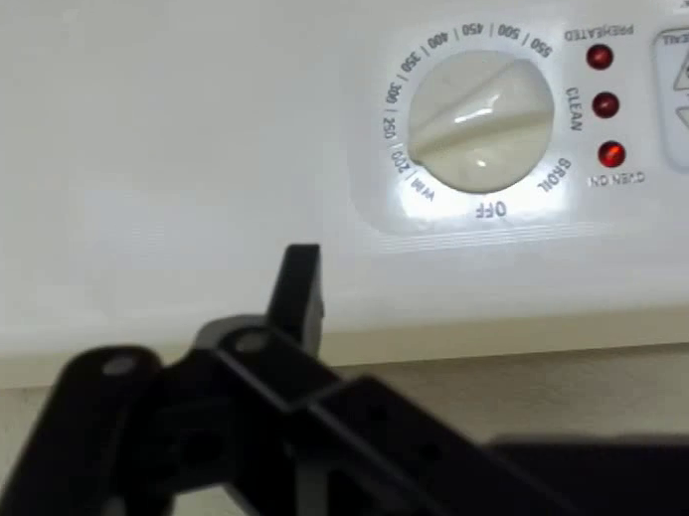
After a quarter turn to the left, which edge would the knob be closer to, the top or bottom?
Top.
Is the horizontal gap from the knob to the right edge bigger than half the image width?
No.
